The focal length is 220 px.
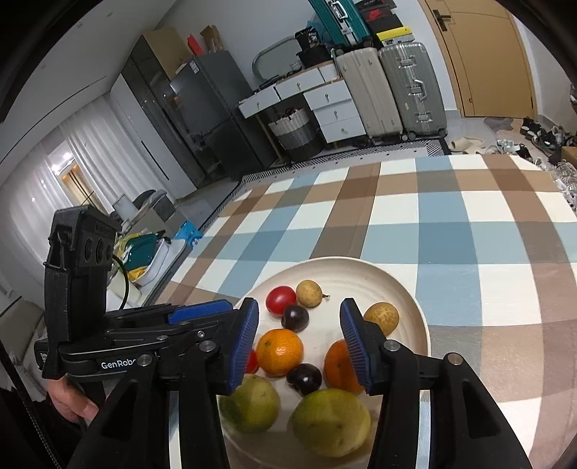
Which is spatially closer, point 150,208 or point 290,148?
point 150,208

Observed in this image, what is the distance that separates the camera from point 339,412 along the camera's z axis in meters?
0.102

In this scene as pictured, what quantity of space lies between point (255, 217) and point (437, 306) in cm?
35.8

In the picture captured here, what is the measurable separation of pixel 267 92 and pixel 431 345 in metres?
2.089

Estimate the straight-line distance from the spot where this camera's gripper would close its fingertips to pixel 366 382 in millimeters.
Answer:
67

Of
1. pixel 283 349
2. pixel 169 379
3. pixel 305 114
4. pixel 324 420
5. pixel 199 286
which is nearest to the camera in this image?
pixel 169 379

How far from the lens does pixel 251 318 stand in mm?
108

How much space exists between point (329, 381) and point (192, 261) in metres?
0.384

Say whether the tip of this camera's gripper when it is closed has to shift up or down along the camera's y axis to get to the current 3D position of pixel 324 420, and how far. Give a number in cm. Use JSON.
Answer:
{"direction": "down", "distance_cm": 6.1}

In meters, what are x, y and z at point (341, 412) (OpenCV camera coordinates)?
(0.025, 0.094, 0.102)

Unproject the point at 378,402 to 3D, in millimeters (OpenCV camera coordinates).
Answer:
(59, 114, 129)

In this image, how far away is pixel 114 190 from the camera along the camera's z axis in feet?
8.366

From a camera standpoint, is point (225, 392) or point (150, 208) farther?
point (150, 208)

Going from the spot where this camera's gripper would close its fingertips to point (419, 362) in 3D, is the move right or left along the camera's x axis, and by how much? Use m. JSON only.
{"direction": "right", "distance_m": 0.048}

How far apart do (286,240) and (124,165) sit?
3.947 metres

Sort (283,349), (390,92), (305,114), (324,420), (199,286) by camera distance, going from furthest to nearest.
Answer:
1. (305,114)
2. (390,92)
3. (199,286)
4. (283,349)
5. (324,420)

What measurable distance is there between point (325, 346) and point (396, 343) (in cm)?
11.9

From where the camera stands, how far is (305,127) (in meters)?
1.833

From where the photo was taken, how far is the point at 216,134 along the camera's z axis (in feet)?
7.046

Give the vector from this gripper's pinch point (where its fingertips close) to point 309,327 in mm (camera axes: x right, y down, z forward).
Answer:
(9, 38, 76)

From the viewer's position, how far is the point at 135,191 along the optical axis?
2.881 meters

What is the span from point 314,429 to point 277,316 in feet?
0.430

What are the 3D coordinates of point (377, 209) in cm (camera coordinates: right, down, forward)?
(10.9, -5.7, 29.3)

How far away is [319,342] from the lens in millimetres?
190

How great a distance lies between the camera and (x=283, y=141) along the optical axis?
1982 millimetres

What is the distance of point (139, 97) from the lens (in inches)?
80.77

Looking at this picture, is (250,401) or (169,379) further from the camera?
(250,401)
